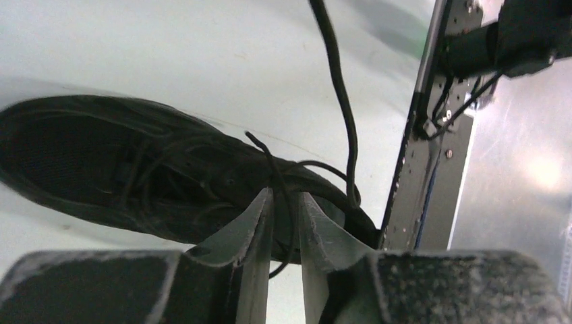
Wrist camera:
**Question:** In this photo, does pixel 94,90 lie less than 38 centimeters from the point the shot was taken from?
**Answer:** Yes

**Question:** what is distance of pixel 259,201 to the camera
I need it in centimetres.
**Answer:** About 12.3 centimeters

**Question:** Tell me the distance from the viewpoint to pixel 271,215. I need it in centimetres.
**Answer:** About 12.1 centimeters

